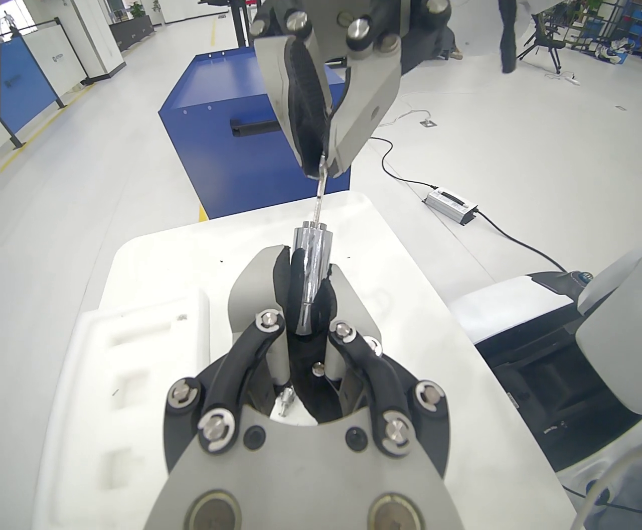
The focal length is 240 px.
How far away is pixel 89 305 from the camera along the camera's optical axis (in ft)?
3.833

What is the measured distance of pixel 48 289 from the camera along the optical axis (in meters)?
1.253

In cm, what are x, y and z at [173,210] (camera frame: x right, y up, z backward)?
(-89.8, 39.8, -159.7)

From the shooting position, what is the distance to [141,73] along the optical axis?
4.260m

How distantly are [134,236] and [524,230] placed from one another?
92.35 inches

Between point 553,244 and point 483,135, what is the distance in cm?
130.1

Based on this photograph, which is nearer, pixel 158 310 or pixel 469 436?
pixel 469 436

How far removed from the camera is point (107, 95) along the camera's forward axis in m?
3.623

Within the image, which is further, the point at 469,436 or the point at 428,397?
the point at 469,436

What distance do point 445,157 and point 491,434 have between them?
6.789 ft

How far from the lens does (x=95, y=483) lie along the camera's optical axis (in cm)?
24.3

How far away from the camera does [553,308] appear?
0.623 metres

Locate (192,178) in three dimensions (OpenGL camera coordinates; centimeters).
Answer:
(-27.4, 21.7, -56.7)

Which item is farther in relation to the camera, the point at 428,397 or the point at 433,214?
the point at 433,214

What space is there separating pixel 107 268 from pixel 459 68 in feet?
15.763

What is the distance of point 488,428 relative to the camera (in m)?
0.281

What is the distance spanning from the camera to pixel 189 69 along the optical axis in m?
0.712

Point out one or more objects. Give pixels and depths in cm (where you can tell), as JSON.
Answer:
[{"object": "blue cabinet", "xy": [239, 131], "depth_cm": 48.9}, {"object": "chrome lock cylinder", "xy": [311, 250], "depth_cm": 11.3}, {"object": "key", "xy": [319, 194]}]
